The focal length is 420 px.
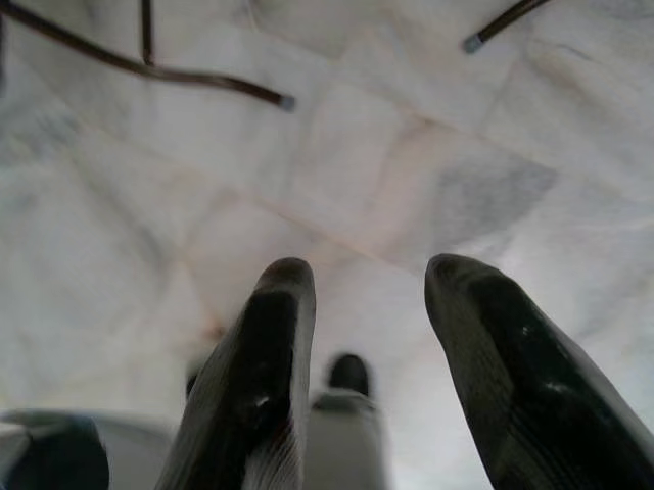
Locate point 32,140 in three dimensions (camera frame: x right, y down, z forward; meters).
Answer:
(-0.610, -0.213, 0.847)

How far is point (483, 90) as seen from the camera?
27.24 inches

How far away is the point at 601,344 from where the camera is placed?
604 millimetres

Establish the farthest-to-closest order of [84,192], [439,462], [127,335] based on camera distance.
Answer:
[84,192]
[127,335]
[439,462]

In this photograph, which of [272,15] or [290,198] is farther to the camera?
[272,15]

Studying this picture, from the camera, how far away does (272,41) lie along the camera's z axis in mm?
799

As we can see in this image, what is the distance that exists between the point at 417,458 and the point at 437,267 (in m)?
0.595

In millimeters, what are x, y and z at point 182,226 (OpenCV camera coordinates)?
(-258, -30, 733)

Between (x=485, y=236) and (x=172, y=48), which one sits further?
(x=172, y=48)

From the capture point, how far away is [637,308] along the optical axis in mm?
606

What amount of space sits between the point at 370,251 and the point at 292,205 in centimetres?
15.2

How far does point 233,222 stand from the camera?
2.324ft

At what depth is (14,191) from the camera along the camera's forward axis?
2.754ft

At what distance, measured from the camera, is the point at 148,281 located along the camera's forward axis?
0.716 metres

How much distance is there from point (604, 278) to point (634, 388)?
15.9 cm

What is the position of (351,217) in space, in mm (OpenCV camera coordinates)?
(39, -41, 679)

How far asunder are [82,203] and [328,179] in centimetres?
50.0

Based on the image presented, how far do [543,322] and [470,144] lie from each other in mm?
666

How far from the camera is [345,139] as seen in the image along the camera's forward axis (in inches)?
27.79

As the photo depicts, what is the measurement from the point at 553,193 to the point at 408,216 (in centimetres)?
23.0

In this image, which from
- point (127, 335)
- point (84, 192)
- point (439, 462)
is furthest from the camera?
point (84, 192)

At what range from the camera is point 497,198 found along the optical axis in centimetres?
65.7
